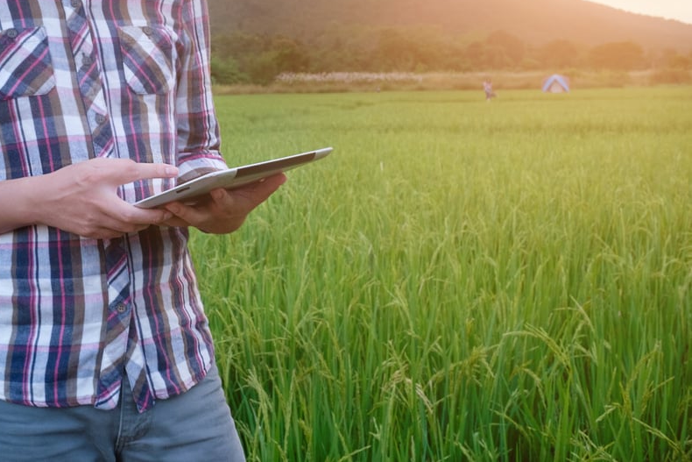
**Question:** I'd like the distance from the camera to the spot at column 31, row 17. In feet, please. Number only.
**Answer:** 4.2

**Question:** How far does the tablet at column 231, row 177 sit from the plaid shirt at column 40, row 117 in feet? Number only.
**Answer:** 0.9

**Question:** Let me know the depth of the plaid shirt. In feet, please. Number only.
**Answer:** 4.2

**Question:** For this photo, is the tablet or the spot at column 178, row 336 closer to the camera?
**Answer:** tablet

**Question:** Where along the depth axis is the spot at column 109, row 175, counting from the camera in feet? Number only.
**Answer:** 3.8

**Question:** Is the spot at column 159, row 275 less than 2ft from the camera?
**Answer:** No

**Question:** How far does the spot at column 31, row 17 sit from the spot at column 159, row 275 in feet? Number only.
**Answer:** 1.2

